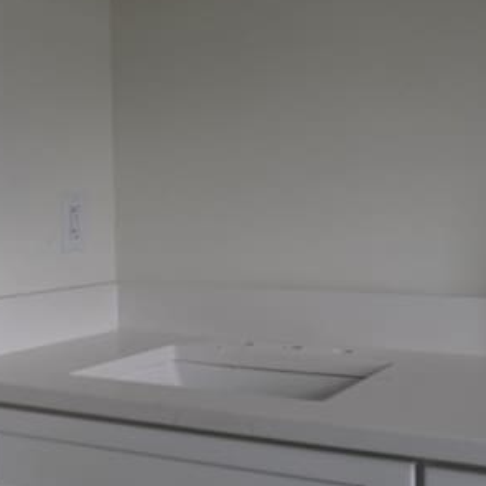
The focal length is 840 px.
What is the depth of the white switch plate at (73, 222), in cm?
180.2
